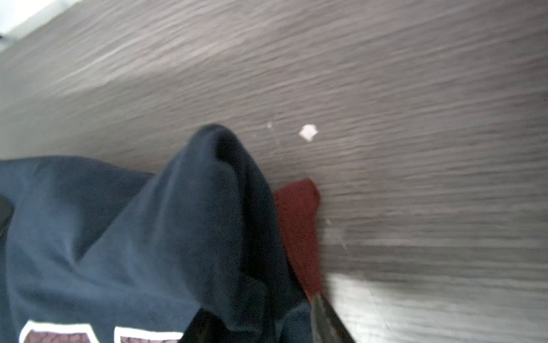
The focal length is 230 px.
Operator: Can you tell me which is farther away, point (123, 122) or point (322, 288)? Tell me briefly.
Robot: Point (123, 122) is deeper.
Operator: Can you tell me which is farther away, point (36, 13) or point (143, 113)? Tell me briefly.
Robot: Point (36, 13) is deeper.
Operator: Can you tell me which is farther away, point (396, 67) or point (20, 120)? Tell me briefly.
Robot: Point (20, 120) is deeper.
Operator: Need depth of point (262, 2) from the camera. Tell me briefly.
Robot: 111 millimetres, roughly.
Operator: If you stretched a string from point (322, 288) straight to point (262, 2), how long would it be? Tell me briefly.
Robot: About 134 millimetres, straight-line.
Operator: How far apart, point to point, are point (143, 113) and point (123, 122)? Tell me briefly.
Robot: Straight line: 21 millimetres.
Operator: How far is point (396, 67) located from point (36, 13)? Tell me briefly.
Robot: Roughly 284 millimetres in a straight line.
